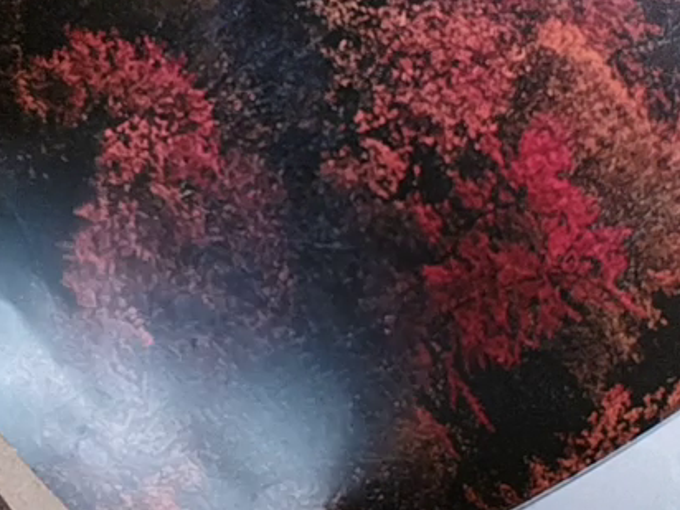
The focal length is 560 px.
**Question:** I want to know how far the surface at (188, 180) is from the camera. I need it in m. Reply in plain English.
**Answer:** The distance between the lens and the surface at (188, 180) is 0.106 metres.

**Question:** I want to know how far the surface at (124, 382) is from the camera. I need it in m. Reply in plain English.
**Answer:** Seen from the camera, the surface at (124, 382) lies at a depth of 0.111 metres.

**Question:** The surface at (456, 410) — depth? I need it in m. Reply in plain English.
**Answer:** The camera sees the surface at (456, 410) at a depth of 0.091 metres.

